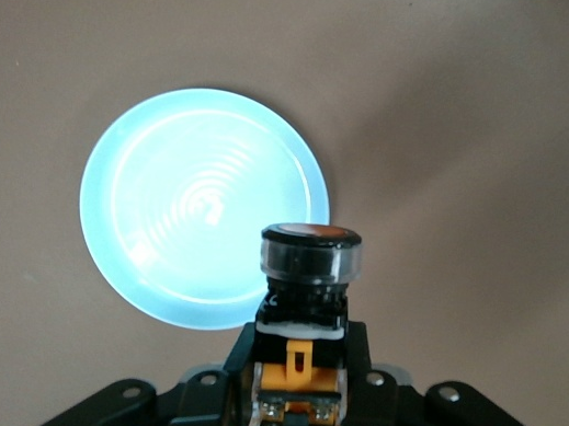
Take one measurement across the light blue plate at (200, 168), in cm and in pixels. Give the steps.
Physical span: about 18.3 cm
Opposite edges: (124, 296), (268, 110)
Span in the image = sqrt((268 - 124)^2 + (296 - 110)^2) = 235 px
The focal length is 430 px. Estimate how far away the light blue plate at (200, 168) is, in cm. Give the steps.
Distance = focal length * physical span / span in the image = 430 * 18.3 / 235 = 33.5 cm
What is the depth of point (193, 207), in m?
0.331
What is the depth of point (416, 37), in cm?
32.3
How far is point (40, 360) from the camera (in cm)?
35.3
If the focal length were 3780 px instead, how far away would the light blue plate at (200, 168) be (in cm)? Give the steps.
Distance = focal length * physical span / span in the image = 3780 * 18.3 / 235 = 294.4 cm
